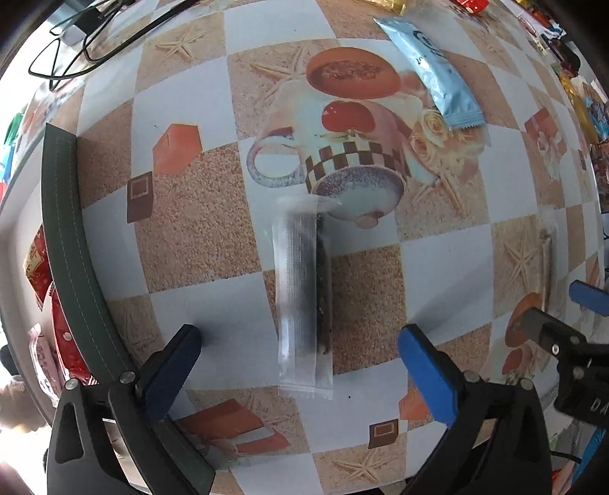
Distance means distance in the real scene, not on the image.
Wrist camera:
the spot at x=205, y=225–the spot at x=297, y=104 distance - 74 mm
foreground pick, the spot at x=268, y=75 vs the spot at x=266, y=442 - the spot at x=268, y=75
closer to camera (the spot at x=272, y=446 vs the spot at x=297, y=104) - the spot at x=297, y=104
viewer distance to the spot at x=205, y=225 - 105 mm
lens-to-spot at x=137, y=272 distance - 110 mm
true distance the spot at x=268, y=75 to the spot at x=266, y=442 - 226 mm
